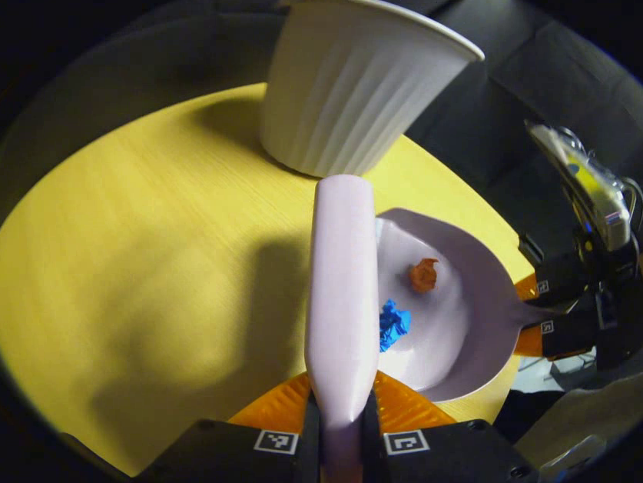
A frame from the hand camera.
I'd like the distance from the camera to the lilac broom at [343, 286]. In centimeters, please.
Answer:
11.1 cm.
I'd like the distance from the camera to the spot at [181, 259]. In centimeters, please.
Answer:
19.5 cm.
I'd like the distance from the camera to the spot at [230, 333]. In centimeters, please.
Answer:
18.2 cm.
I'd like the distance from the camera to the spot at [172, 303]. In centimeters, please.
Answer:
17.3 cm.
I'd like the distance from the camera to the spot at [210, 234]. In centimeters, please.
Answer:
21.7 cm.
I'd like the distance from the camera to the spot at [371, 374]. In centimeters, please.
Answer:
9.3 cm.
